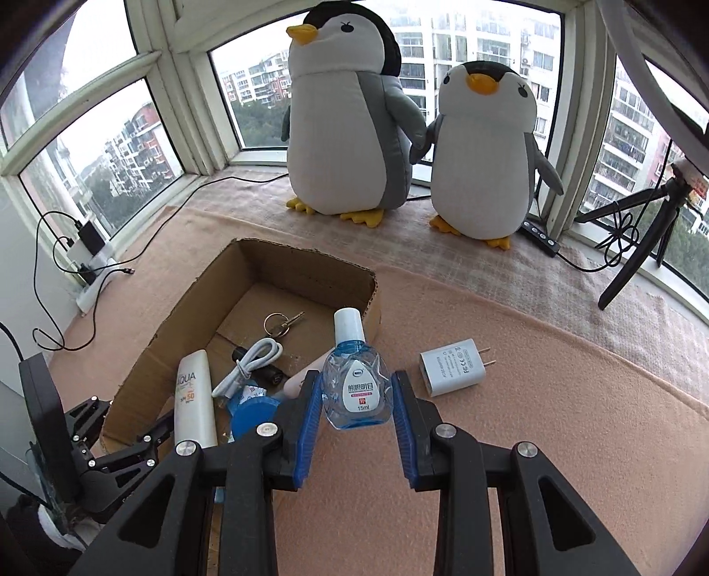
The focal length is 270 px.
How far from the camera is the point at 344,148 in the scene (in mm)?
276

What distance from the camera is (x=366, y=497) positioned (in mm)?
168

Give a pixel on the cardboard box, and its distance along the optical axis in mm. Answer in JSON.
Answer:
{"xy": [310, 270], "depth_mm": 243}

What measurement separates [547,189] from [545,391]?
26.1 centimetres

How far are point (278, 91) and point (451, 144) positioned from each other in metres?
0.386

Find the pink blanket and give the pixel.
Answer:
[591, 414]

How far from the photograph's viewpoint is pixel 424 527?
0.485ft

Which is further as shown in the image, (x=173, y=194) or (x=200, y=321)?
(x=173, y=194)

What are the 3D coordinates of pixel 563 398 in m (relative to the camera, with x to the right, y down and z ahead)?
(0.187, 0.082, 0.184)

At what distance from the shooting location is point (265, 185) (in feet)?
1.489

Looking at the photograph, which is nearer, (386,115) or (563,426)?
(563,426)

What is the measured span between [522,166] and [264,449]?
0.985 ft

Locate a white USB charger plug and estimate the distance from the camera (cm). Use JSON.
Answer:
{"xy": [452, 367], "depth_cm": 19.8}

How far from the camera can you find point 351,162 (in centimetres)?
28.8

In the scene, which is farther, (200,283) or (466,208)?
(466,208)

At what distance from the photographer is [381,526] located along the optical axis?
6.03 inches

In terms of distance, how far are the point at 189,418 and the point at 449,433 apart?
0.664ft

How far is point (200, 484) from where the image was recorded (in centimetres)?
5.5

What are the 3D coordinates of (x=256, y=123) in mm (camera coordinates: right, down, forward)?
(-220, -406, 477)

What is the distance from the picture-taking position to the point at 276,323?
0.261 m

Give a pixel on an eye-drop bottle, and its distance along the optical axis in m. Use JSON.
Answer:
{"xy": [357, 386], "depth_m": 0.102}
